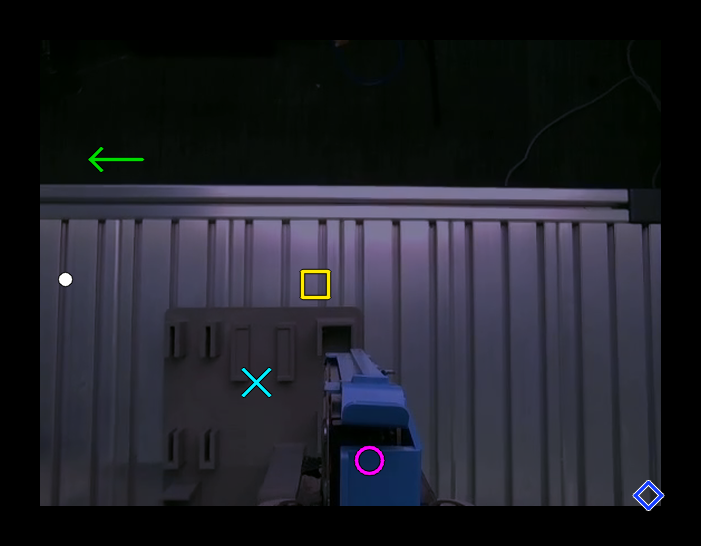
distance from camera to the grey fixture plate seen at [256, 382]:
45.0 cm
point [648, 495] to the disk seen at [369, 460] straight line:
52.1 cm
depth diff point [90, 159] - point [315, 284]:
76.5 cm
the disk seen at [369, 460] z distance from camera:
10.7 cm
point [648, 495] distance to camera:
47.3 cm
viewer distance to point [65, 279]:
45.4 cm
